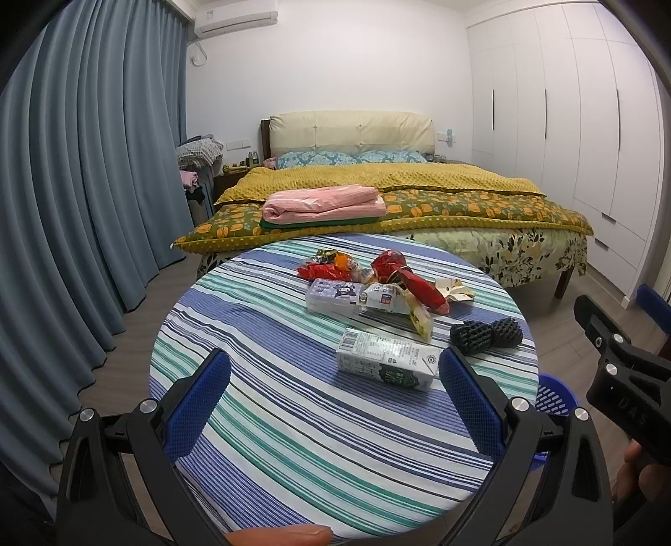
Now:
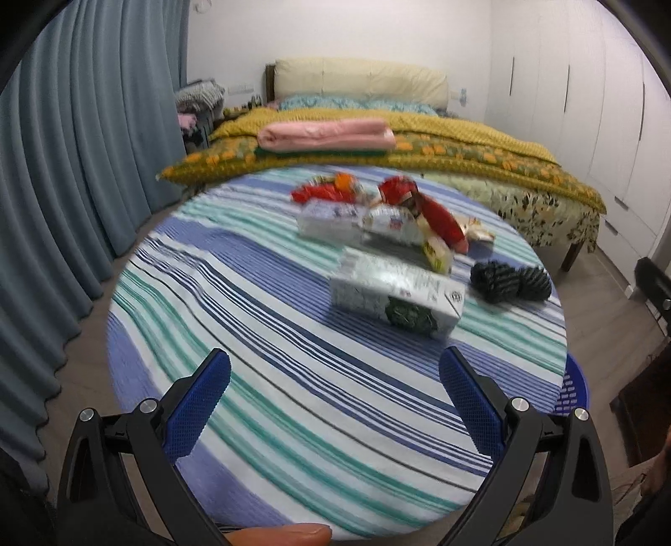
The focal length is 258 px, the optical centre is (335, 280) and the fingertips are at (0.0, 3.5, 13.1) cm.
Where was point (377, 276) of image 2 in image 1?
[371, 349]
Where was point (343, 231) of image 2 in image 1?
[344, 307]
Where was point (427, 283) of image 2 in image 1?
[409, 352]
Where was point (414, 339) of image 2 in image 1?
[402, 392]
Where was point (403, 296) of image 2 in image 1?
[390, 363]
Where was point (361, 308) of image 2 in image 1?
[361, 372]
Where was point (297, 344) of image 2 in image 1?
[314, 401]
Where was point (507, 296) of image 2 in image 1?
[481, 349]
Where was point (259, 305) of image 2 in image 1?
[281, 372]
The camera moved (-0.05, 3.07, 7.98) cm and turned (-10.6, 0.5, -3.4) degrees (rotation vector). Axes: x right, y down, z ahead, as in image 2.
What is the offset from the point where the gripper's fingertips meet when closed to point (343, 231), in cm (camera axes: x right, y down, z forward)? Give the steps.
In image 1: (344, 307)
Lens distortion: small
Without the rotation = (344, 307) rotated by (10.6, -0.5, 3.4) degrees = (342, 260)
Parallax in y = 260 - 231 = 29 px
Pixels from centre = 260 - 280 = -20 px
Depth = (focal length * move down - pixels from centre * move ahead) / parallax = (258 * 3.07 - (-20) * 7.98) / 29 = (792.06 - (-159.6)) / 29 = 951.66 / 29 = 32.8 cm
Right of the camera ~ 1.1 cm
Down from the camera ~ -6.4 cm
From the fingertips = (right, down, depth) - fingertips = (1.1, -6.4, 32.8) - (0.0, 3.5, 13.1) = (1.1, -9.9, 19.7) cm
Between the fingers? no
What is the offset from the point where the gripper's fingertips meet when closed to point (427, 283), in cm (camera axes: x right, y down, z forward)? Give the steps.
In image 1: (409, 352)
Lens distortion: small
Without the rotation = (409, 352) rotated by (10.6, -0.5, 3.4) degrees = (401, 306)
Parallax in x = 401 - 427 = -26 px
Pixels from centre = 401 - 335 = 66 px
Depth = (focal length * move right - pixels from centre * move ahead) / parallax = (258 * (-0.05) - 66 * 7.98) / (-26) = (-12.9 - 526.68) / (-26) = -539.58 / (-26) = 20.8 cm
Right of the camera ~ 7.8 cm
Down from the camera ~ 0.2 cm
From the fingertips = (right, down, depth) - fingertips = (7.8, 0.2, 20.8) - (0.0, 3.5, 13.1) = (7.8, -3.3, 7.7) cm
Between the fingers? no
